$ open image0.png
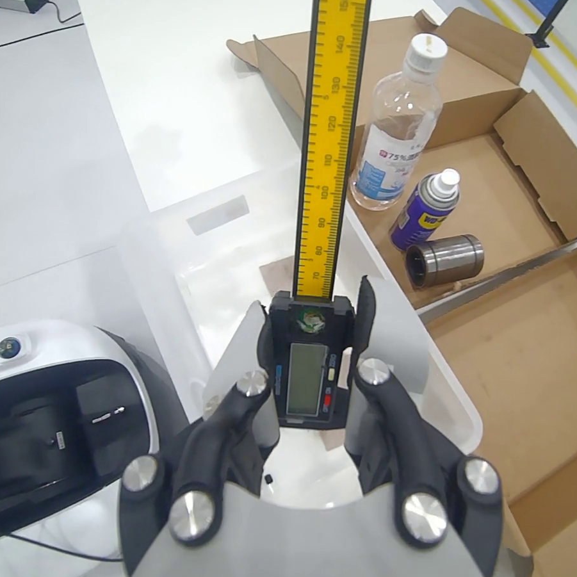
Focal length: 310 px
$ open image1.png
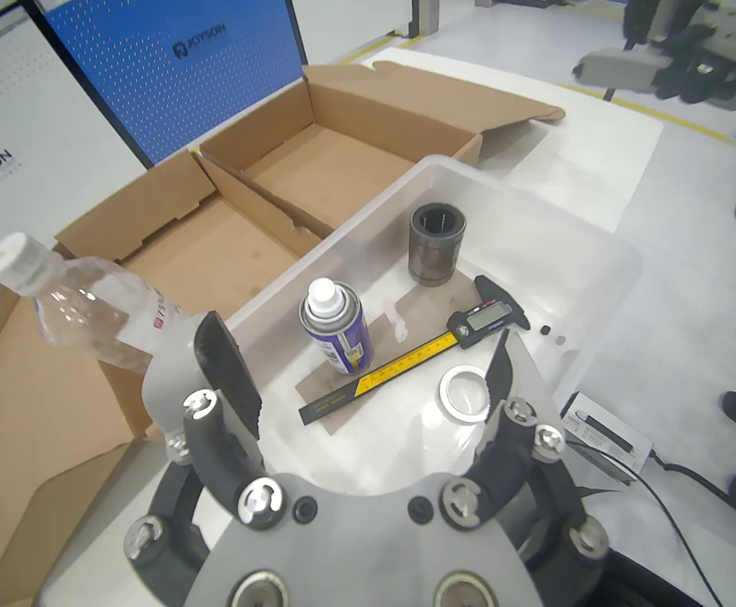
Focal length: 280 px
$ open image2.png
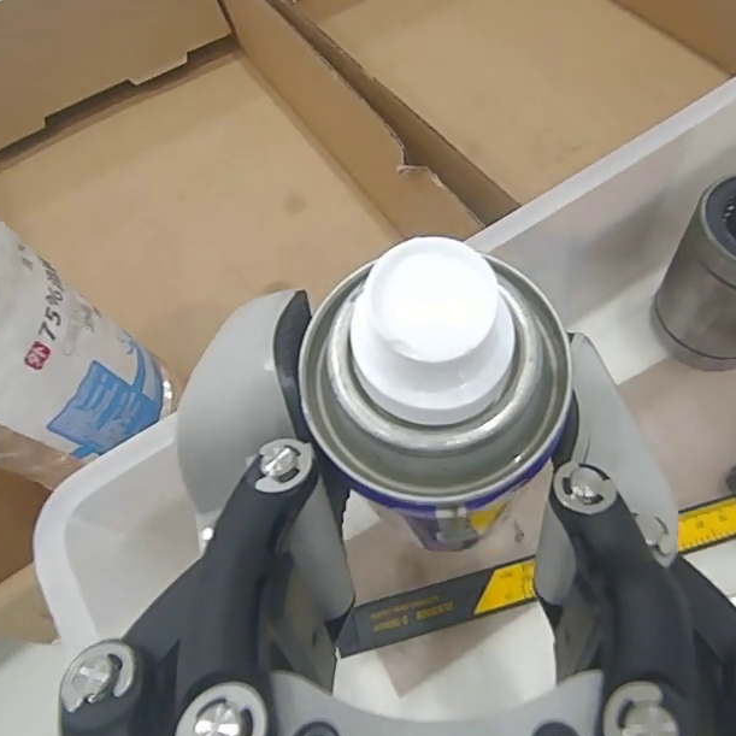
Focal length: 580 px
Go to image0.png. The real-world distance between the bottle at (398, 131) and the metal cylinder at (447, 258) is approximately 14 cm.
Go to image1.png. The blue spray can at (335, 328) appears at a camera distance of 18 cm.
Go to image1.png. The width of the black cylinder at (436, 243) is 5 cm.
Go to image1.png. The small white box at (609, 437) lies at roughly 75 cm from the camera.
